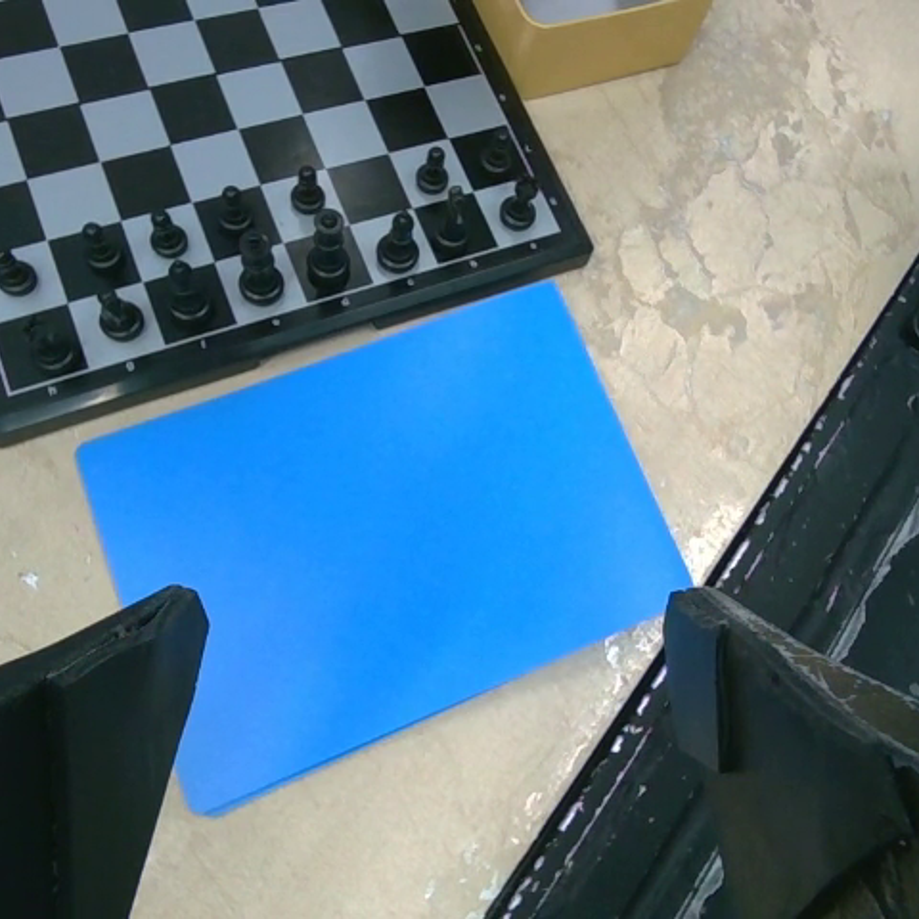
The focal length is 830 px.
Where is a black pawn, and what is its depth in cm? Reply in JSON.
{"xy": [399, 247], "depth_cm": 36.9}
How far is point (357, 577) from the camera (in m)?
0.343
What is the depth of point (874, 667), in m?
0.372
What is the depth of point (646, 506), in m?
0.366
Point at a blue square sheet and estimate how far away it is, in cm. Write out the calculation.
Position in the image: (399, 512)
Opposite edges: (321, 363), (444, 707)
Apparent span = sqrt((444 - 321)^2 + (707 - 363)^2) = 365 px
Real span ≈ 15.7 cm
Depth = focal length * real span / apparent span = 830 * 15.7 / 365 = 35.7 cm
